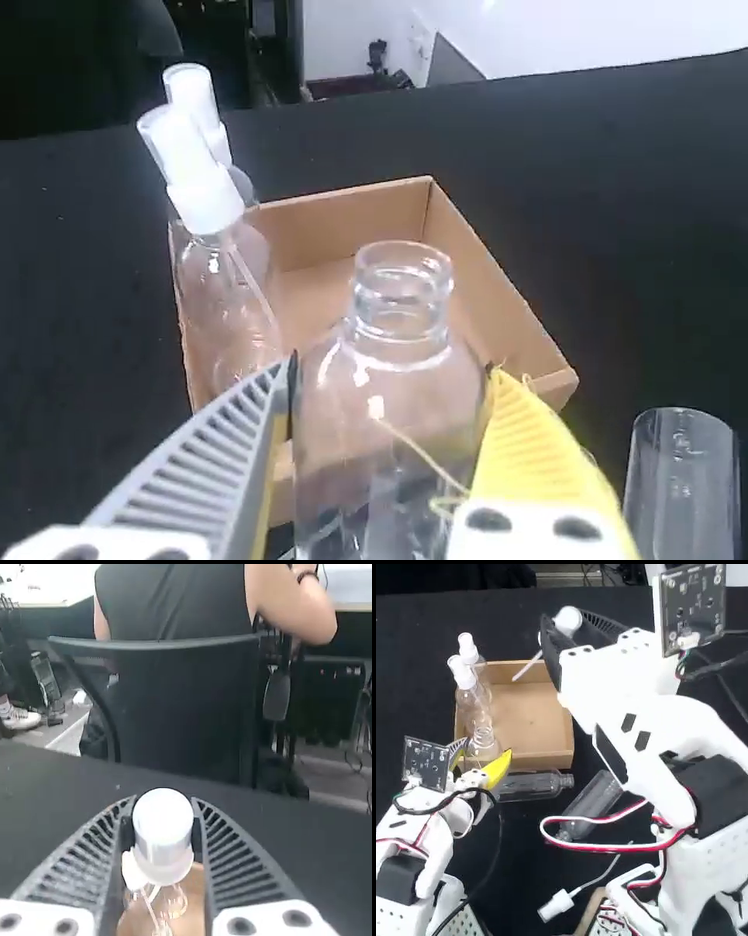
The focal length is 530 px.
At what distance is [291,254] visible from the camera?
15.29 inches

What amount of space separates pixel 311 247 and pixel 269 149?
165 millimetres

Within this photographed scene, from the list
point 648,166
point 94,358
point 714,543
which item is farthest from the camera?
point 648,166

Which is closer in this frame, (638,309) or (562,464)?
(562,464)

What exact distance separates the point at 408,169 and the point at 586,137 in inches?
7.83

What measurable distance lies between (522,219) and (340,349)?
372 millimetres

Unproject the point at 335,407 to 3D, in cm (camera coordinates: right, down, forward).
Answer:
(-0.5, 2.7, 10.6)

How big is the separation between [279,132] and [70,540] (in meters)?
0.496

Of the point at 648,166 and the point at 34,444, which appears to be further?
the point at 648,166

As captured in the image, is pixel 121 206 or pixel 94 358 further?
pixel 121 206

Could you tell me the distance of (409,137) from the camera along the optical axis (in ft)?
1.751

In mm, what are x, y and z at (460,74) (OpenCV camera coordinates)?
(266, -527, 1405)

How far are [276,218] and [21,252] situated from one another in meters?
0.193

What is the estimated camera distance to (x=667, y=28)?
0.792 metres

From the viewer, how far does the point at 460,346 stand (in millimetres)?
113

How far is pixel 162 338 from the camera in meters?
0.343

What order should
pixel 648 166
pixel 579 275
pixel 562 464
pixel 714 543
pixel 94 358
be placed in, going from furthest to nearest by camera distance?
1. pixel 648 166
2. pixel 579 275
3. pixel 94 358
4. pixel 714 543
5. pixel 562 464

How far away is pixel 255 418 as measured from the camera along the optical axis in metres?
0.102

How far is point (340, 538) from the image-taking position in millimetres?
115

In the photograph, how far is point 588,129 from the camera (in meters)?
0.558

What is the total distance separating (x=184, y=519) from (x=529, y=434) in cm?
6.1

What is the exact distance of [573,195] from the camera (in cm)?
47.4

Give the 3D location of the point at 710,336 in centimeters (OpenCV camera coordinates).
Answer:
(24.0, 4.3, 36.5)
